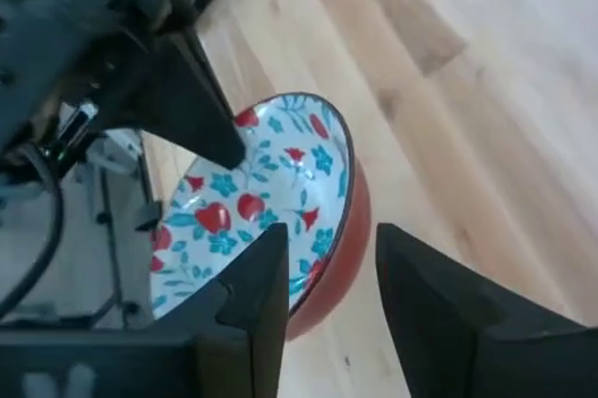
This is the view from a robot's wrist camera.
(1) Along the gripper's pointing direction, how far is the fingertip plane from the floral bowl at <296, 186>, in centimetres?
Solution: 10.6
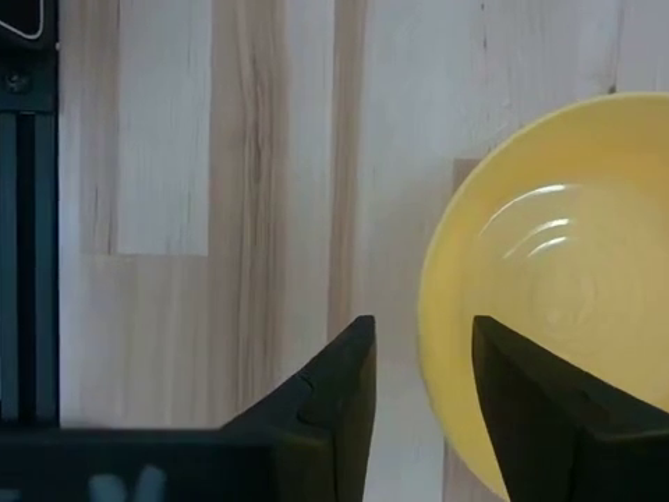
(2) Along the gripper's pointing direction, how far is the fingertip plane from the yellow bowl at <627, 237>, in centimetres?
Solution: 5.7
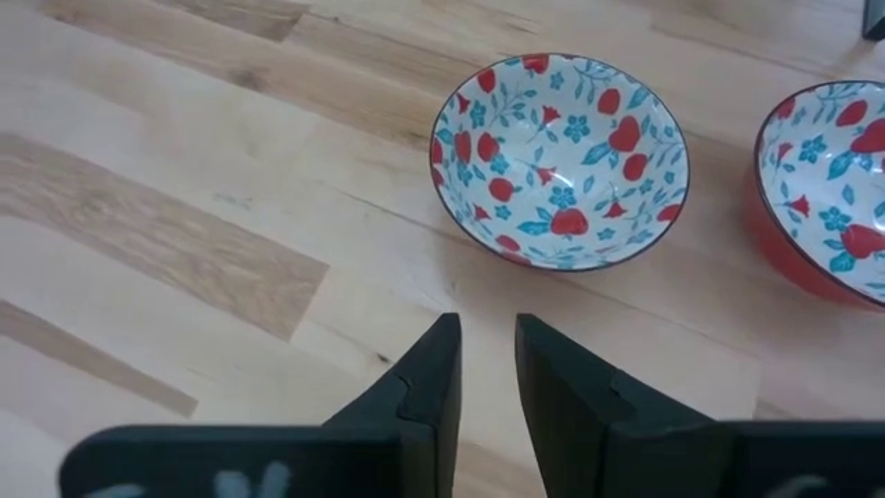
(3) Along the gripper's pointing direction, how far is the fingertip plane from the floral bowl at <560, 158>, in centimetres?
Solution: 16.3
